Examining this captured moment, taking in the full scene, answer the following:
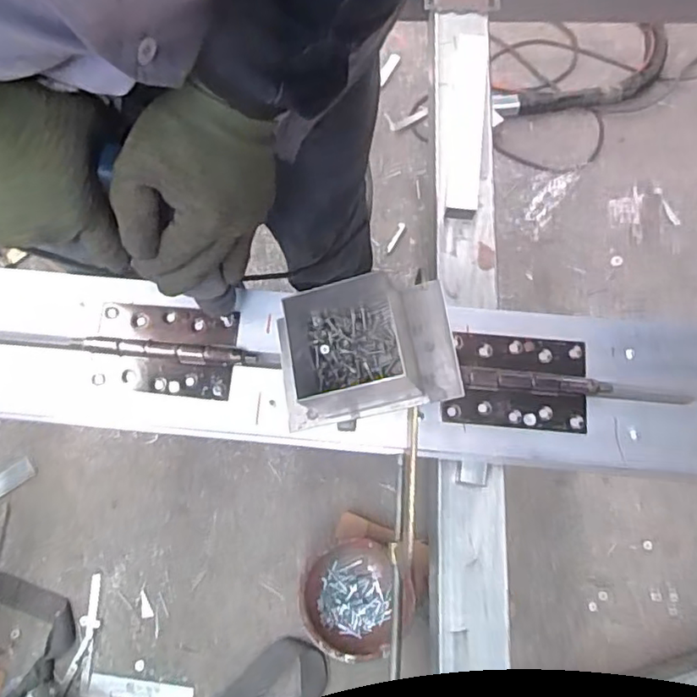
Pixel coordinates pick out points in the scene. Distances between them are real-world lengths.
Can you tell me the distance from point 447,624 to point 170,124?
581 millimetres

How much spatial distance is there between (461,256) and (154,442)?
76.6cm

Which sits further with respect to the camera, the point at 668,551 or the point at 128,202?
the point at 668,551

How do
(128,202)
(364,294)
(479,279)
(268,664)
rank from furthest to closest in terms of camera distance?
(268,664) → (479,279) → (364,294) → (128,202)

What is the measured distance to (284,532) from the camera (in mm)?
1184

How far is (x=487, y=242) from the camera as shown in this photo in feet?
2.620

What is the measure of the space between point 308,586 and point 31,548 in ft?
1.799

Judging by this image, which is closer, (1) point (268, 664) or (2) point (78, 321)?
(2) point (78, 321)

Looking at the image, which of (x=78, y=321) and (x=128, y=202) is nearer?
(x=128, y=202)

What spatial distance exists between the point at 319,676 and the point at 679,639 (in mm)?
664

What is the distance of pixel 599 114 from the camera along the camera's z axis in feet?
4.656

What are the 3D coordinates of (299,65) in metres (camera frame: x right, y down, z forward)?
(-0.029, -0.166, 0.356)

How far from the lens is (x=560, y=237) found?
1348 millimetres

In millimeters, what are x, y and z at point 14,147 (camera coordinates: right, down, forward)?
(-194, -117, 352)

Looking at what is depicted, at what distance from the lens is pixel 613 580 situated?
45.62 inches

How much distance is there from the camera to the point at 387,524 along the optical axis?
116.1cm

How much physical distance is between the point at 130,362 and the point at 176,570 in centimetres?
67.6

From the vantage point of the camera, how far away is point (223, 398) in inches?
25.07

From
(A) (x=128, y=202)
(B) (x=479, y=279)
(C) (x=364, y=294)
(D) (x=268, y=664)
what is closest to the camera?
(A) (x=128, y=202)

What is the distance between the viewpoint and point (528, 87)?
145.2 centimetres

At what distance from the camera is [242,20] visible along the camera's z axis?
1.104 ft

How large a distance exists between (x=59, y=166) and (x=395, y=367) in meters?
0.344

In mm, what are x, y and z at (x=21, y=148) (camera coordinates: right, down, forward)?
(-191, -117, 355)
